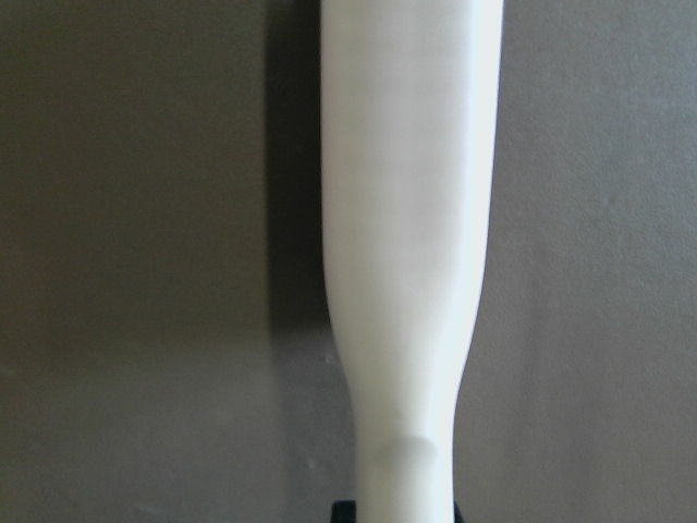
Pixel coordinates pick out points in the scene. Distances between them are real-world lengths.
| d(the spot at pixel 671,100, the spot at pixel 351,45) | 12.1 cm |
| the spot at pixel 132,124 z distance from camera | 16.3 cm |
| camera range to the spot at pixel 671,100 | 17.0 cm |
